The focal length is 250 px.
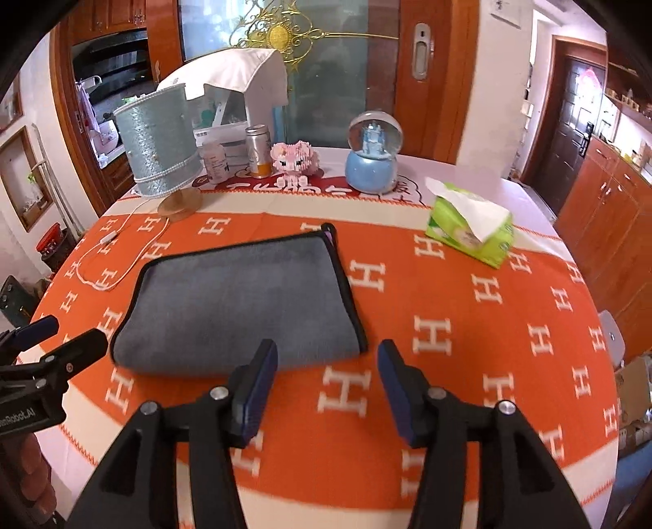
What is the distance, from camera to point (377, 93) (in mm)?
508

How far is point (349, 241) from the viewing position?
356 mm

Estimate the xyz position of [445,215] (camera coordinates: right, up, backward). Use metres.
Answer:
(0.166, 0.091, -0.316)

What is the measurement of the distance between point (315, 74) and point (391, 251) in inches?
21.09

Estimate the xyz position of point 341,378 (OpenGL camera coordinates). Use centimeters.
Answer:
(1.4, -9.6, -23.0)

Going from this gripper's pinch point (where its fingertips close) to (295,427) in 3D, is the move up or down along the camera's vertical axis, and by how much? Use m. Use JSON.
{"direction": "down", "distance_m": 0.099}

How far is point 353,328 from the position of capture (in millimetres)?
233

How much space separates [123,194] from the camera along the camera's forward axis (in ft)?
3.495

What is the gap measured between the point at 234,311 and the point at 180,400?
120mm

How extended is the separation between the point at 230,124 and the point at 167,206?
0.226 m

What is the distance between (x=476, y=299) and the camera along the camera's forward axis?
286mm

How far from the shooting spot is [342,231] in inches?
14.54

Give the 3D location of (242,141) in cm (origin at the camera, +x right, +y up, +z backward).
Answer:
(-19.1, 31.1, -47.4)

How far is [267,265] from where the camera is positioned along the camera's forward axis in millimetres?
311

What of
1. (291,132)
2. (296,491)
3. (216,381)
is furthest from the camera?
(291,132)

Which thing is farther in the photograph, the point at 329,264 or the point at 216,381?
the point at 329,264

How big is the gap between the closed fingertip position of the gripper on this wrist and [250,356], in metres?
0.125

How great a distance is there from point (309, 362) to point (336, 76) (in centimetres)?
66.8

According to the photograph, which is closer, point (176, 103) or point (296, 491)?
point (296, 491)

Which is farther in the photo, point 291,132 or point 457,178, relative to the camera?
point 291,132

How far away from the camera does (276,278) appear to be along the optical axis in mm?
296

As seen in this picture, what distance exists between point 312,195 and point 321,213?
0.062 meters

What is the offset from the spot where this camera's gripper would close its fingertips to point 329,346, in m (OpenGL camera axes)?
(0.001, -0.026, -0.099)

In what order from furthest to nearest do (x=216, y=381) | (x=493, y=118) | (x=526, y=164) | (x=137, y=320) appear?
(x=526, y=164) → (x=493, y=118) → (x=137, y=320) → (x=216, y=381)

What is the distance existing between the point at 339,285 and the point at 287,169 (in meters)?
0.279

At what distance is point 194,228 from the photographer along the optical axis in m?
0.386

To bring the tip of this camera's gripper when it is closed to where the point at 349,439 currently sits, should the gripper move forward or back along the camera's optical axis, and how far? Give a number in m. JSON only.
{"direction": "forward", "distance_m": 0.062}
